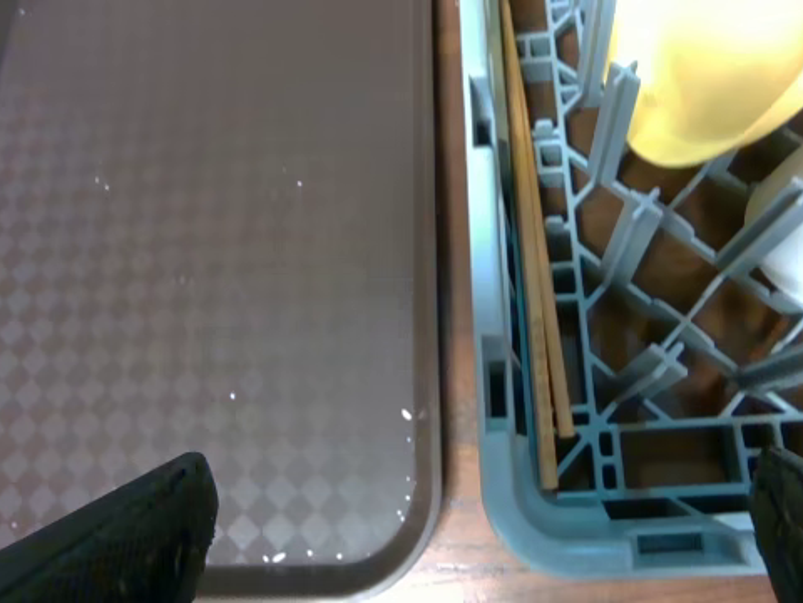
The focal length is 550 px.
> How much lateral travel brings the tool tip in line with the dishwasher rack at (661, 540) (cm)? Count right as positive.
5
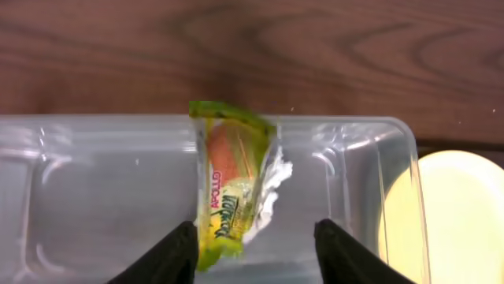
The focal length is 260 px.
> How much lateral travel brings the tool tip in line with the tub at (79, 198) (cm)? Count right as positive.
-16
